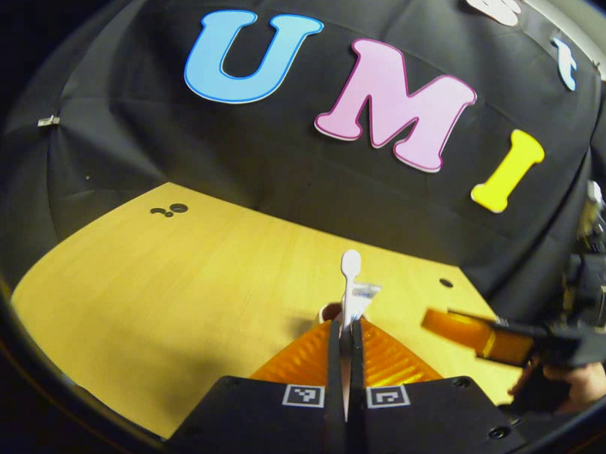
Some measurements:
[request] Need to know if the white toothbrush at (351,270) is further from the camera than the wooden desktop at (168,294).
[reply] No
[request] Need to know if the surface at (415,290) is further from the camera than the pale cup at (327,311).
[reply] Yes
[request] Need to know if the surface at (150,248) is further from the camera than the surface at (402,234).
[reply] No
[request] Need to know if the surface at (485,278) is further from the camera than the surface at (241,296).
[reply] Yes
[request] Find the distance between the surface at (485,278) and the wooden desktop at (168,294). (Unit: centimetres)
[reply] About 105.6 cm, straight-line.
